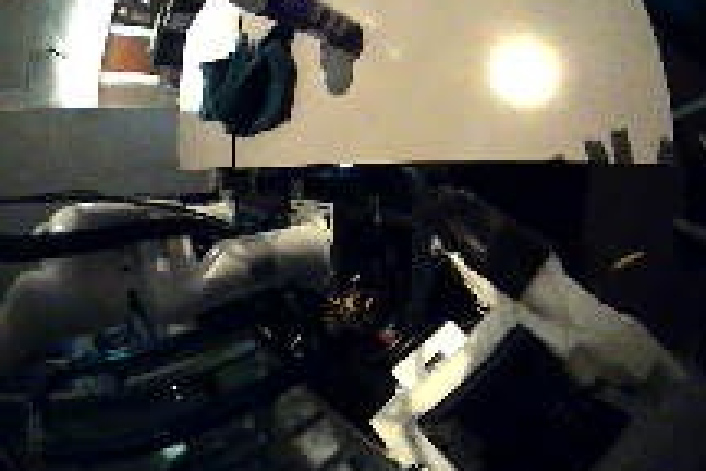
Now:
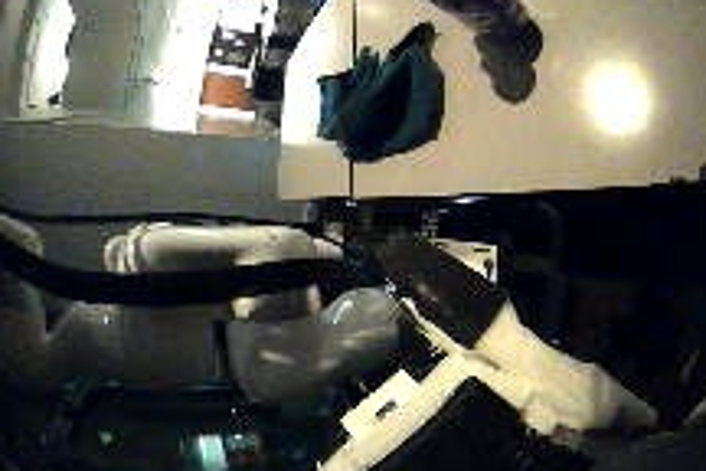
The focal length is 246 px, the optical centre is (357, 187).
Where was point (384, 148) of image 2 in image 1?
[253, 126]
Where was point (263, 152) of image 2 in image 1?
[163, 123]
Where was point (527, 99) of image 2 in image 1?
[347, 93]
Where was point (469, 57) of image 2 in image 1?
[314, 54]
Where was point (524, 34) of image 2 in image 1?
[346, 40]
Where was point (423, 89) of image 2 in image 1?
[278, 80]
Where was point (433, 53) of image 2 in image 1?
[292, 48]
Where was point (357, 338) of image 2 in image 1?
[218, 271]
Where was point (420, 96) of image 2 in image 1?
[276, 85]
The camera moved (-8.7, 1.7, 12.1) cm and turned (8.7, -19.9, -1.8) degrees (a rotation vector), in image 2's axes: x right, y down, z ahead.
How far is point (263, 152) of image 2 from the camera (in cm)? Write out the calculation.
Match in image 1: (163, 123)
Lens distortion: too large to triangulate
Depth by eye: about 217.3 cm
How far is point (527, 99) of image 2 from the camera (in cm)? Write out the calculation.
Match in image 1: (347, 93)
Lens distortion: too large to triangulate
Depth by eye: about 24.8 cm
